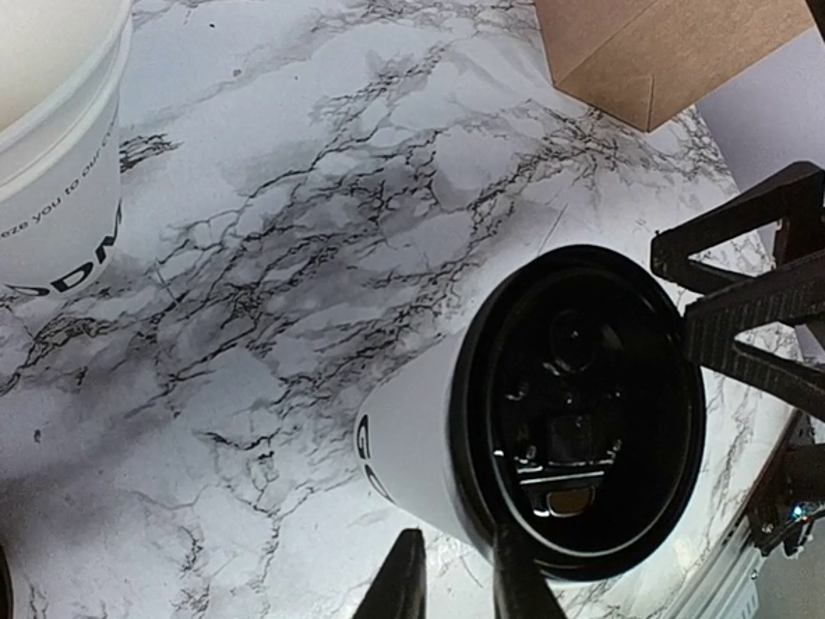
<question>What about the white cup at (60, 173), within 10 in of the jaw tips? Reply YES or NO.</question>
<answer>YES.</answer>
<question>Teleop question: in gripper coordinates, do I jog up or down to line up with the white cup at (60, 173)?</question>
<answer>Up.</answer>
